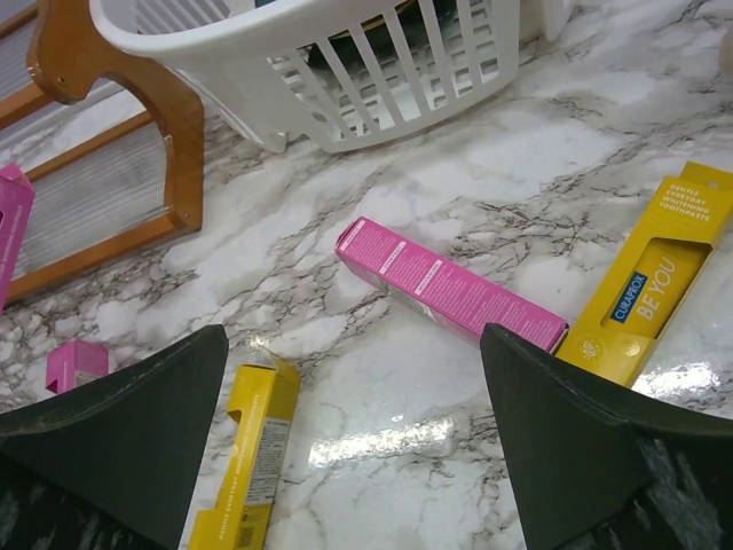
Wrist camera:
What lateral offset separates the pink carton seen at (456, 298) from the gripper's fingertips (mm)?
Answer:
For the pink carton seen at (456, 298): 60 mm right.
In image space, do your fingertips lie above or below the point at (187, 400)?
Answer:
The fingertips appear above the point at (187, 400) in the image.
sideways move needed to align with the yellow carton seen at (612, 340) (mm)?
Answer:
Maybe 135 mm right.
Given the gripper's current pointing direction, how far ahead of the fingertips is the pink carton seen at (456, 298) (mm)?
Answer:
86 mm.
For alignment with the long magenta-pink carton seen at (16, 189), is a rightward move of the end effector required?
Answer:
no
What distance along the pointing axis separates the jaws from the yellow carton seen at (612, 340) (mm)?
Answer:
Close to 44 mm.
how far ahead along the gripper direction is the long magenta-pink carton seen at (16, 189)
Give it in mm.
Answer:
203 mm in the pointing direction.
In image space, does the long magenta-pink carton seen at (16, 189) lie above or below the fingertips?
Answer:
In the photo, the long magenta-pink carton seen at (16, 189) is above the fingertips.
